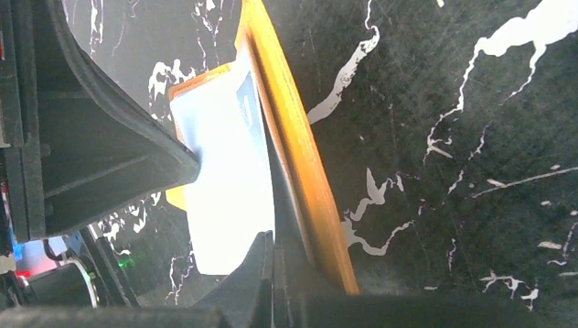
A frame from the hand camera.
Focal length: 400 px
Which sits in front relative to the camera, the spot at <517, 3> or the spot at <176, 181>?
Going with the spot at <517, 3>.
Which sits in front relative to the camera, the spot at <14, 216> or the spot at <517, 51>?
Going with the spot at <517, 51>.
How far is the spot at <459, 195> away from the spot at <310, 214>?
I get 4.7 cm.
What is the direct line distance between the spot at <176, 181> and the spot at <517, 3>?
About 15.6 cm.
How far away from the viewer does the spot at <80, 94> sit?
The depth is 13.1 cm.
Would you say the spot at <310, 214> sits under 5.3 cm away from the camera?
no
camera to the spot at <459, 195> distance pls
I'd say 12.2 cm.
